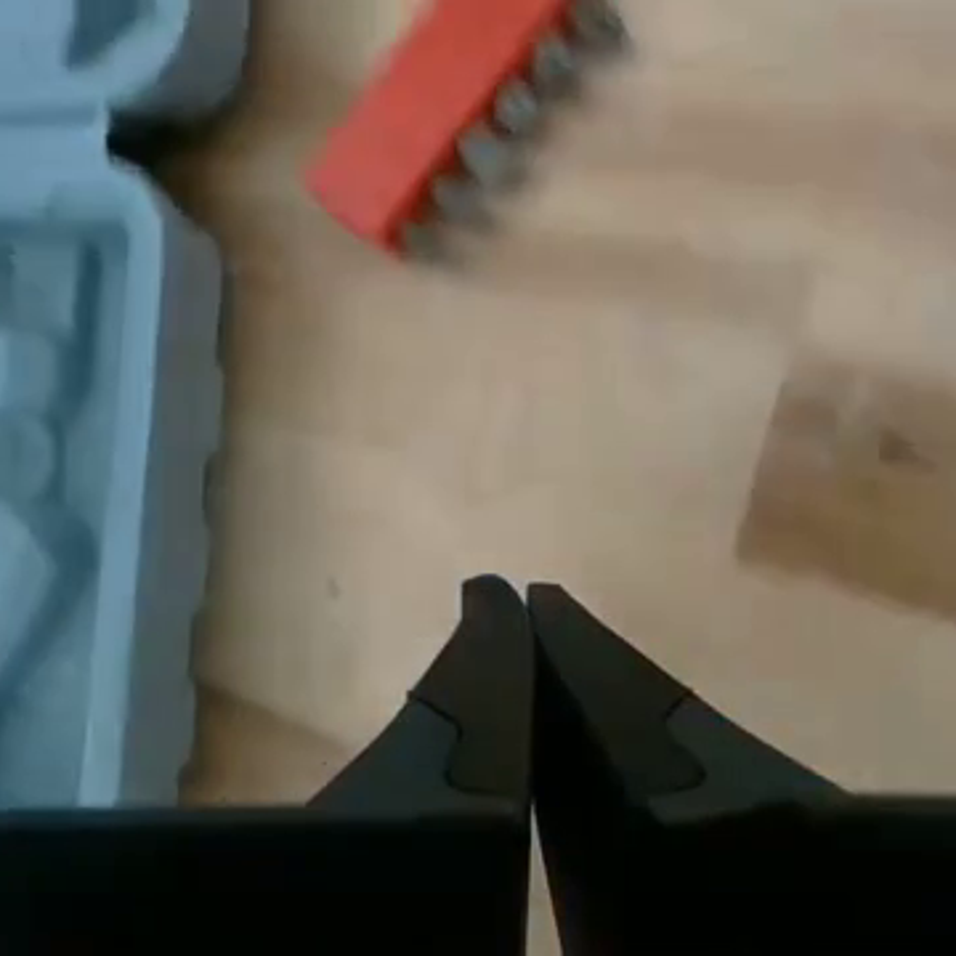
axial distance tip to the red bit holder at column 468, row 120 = 4 centimetres
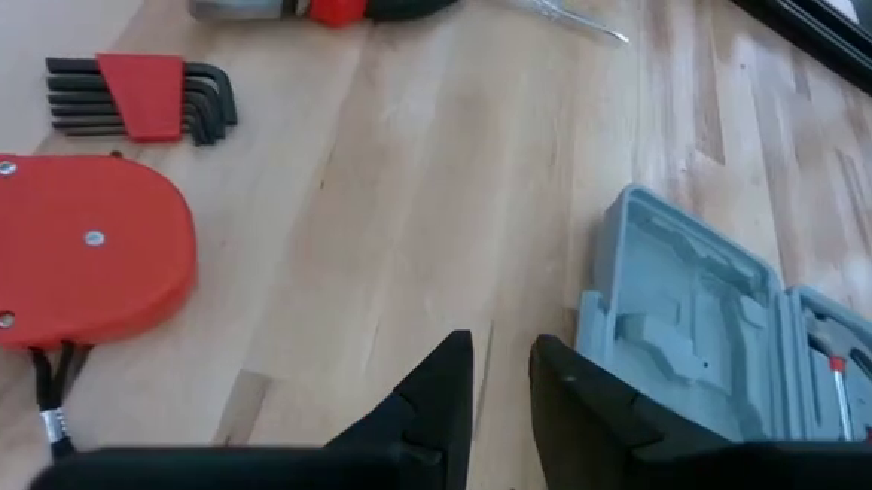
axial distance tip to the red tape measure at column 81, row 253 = 4 centimetres
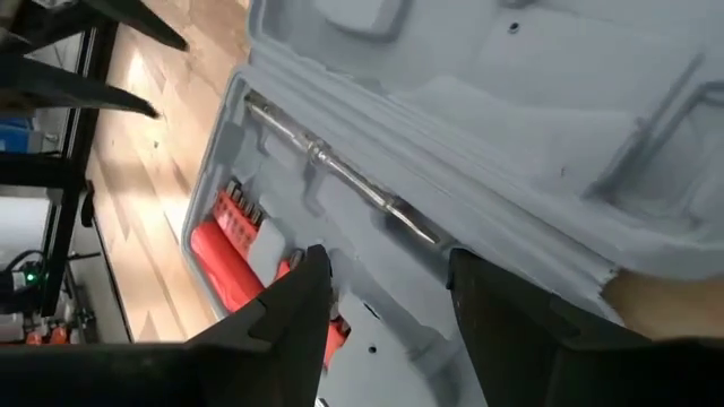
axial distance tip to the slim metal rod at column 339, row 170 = 4 centimetres
